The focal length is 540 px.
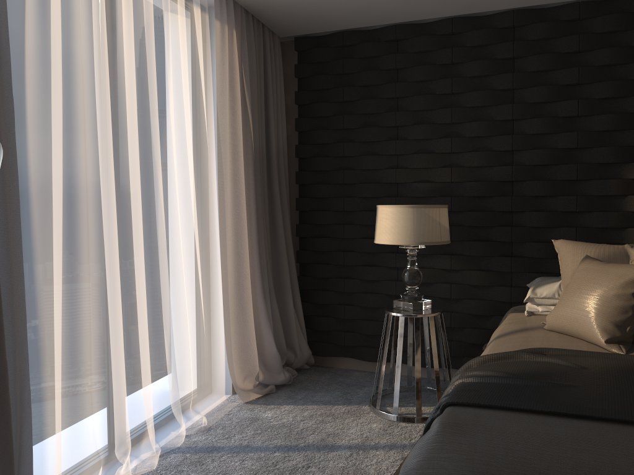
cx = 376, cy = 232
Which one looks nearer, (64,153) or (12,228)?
(12,228)

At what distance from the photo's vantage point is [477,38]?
3.58 m

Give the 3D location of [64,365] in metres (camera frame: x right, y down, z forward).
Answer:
(-1.22, 0.52, 2.13)

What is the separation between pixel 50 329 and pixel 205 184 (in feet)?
4.25

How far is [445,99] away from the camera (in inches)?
146

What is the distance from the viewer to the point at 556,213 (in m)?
3.47

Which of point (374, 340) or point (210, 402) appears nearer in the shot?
point (210, 402)

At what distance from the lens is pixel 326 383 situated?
12.4 feet

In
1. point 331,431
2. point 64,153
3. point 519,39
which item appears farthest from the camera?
point 519,39

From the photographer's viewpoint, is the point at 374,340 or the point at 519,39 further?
the point at 374,340

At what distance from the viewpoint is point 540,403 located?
172 centimetres

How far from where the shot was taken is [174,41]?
9.16 ft

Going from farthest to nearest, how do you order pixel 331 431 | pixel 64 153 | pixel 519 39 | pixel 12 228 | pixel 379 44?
1. pixel 379 44
2. pixel 519 39
3. pixel 331 431
4. pixel 64 153
5. pixel 12 228

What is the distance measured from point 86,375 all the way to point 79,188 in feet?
2.44

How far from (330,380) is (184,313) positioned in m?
1.35

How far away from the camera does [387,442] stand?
2838 mm

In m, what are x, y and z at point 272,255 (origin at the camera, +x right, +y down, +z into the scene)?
(-0.75, 0.16, 3.89)

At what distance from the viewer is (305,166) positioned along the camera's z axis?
13.5 feet

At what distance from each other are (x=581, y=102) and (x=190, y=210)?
2411 millimetres

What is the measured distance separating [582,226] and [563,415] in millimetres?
2006

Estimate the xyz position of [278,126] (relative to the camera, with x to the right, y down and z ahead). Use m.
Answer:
(-0.72, -0.78, 4.03)

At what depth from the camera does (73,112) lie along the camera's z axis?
6.86 feet

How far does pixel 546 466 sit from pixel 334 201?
109 inches
